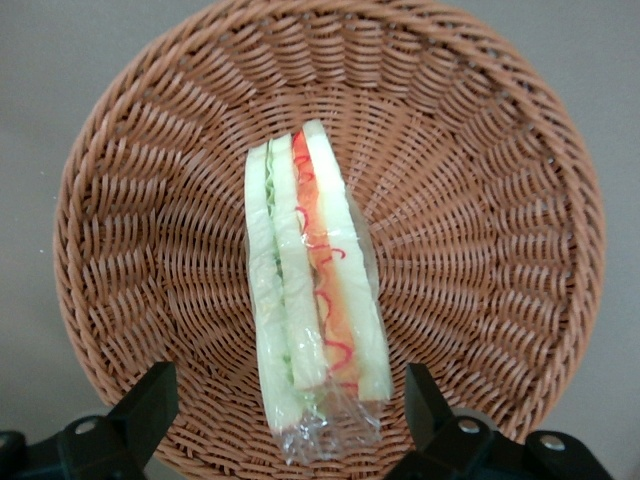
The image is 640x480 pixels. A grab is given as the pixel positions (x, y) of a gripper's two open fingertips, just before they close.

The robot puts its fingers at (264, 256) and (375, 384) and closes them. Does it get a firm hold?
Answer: No

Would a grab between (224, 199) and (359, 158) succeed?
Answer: No

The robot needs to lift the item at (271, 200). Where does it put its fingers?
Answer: [[233, 317], [399, 280]]

